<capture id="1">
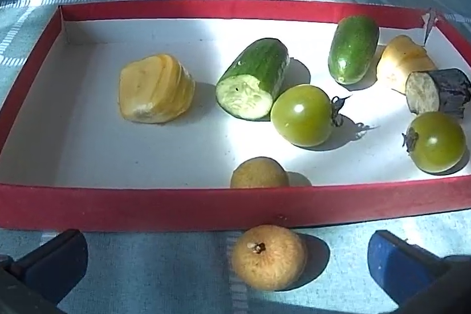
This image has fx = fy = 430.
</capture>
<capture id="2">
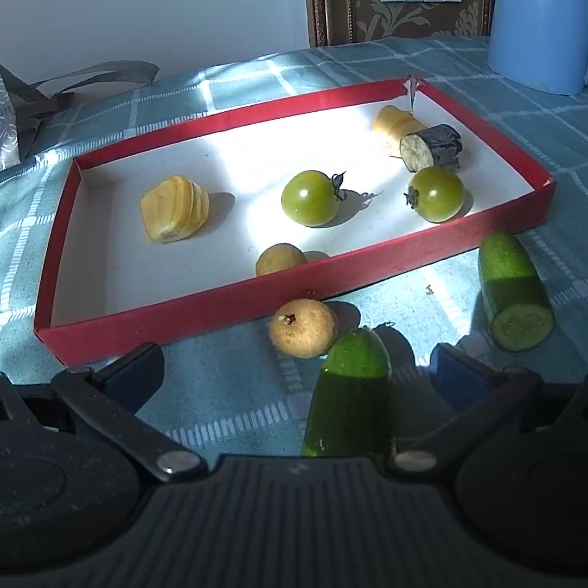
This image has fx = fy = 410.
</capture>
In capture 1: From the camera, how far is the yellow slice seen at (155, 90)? It's about 232 mm away.
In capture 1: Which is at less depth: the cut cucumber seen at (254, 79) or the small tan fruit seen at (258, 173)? The small tan fruit, by the look of it.
